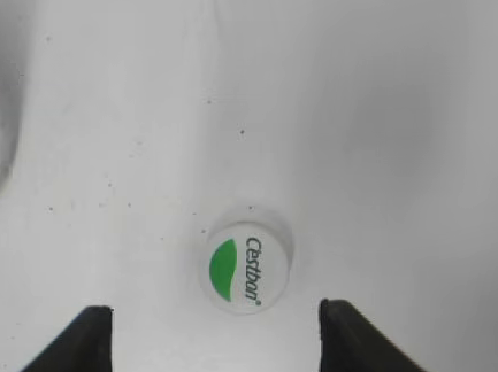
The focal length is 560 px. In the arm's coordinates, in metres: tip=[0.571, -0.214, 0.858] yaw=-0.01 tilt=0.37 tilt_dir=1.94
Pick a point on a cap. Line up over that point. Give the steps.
Cap: at (247, 269)
Where the gripper would land: (241, 291)
Error right in the picture ≈ 0.002 m
Error up in the picture ≈ 0.007 m
Picture right, in the arm's axes = (cos(yaw), sin(yaw)) = (cos(-0.01), sin(-0.01)) = (1.000, -0.010)
Picture up, in the arm's axes = (-sin(yaw), cos(yaw)) = (0.010, 1.000)
Move = error right × picture right + error up × picture up = 0.002 × (1.000, -0.010) + 0.007 × (0.010, 1.000) = (0.002, 0.007) m
New position = tip + move = (0.571, -0.214) + (0.002, 0.007) = (0.573, -0.207) m
Distance to move = √(0.002² + 0.007²) = 0.007 m
Already lined up (within 0.02 m)? 0.007 < 0.02, so yes
